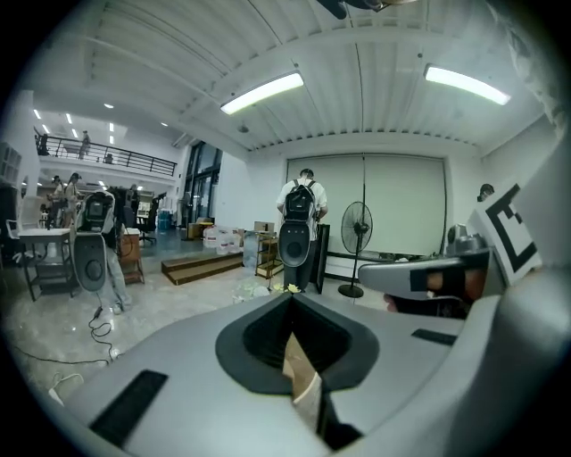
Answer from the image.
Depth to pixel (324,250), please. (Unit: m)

Close to 1.92m.

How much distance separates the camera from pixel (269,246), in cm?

Roughly 238cm from the viewpoint.

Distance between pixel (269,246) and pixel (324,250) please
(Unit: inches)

Approximately 38in.

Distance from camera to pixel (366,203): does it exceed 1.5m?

yes

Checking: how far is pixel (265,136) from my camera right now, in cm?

That's 259cm.

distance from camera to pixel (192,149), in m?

Roughly 5.31m from the viewpoint.

